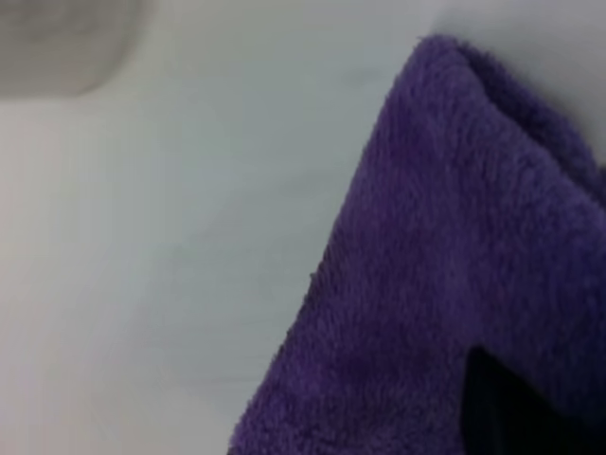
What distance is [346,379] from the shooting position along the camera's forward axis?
5.43 inches

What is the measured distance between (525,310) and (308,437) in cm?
5.9

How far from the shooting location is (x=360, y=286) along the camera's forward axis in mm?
136

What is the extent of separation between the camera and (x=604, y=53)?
0.375 ft

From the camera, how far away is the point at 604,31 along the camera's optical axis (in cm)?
11.4

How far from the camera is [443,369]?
5.10 inches

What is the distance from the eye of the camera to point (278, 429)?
0.456 feet

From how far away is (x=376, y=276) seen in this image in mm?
135

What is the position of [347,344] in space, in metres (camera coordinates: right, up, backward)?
(0.012, -0.027, -0.137)

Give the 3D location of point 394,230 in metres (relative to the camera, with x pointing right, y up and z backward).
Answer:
(0.022, 0.000, -0.133)

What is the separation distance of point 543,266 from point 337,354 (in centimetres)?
5.1

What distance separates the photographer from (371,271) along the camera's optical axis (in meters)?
0.136

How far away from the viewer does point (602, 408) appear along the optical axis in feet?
0.343

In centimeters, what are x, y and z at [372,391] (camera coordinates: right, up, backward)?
(1.8, -3.8, -13.7)
